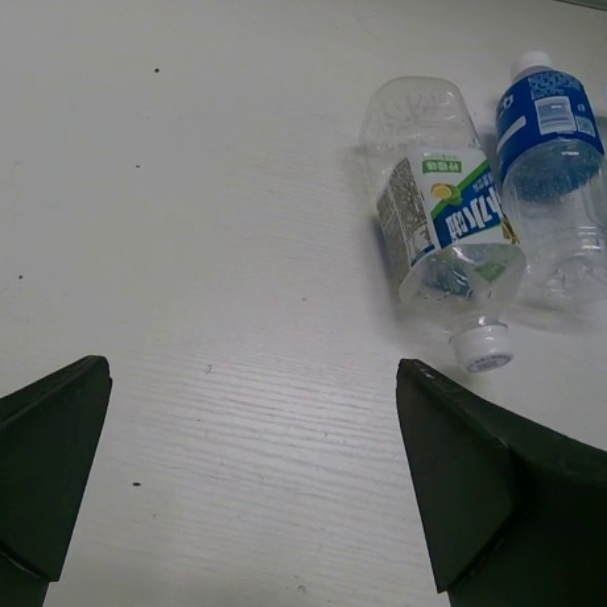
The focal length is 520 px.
Jaw opening for the bottle at pixel <455, 259>?
=> approximately 2.8 inches
Is the bottle at pixel <455, 259> farther from the camera than the blue label at pixel <546, 107>, or is it the other way around?
=> the blue label
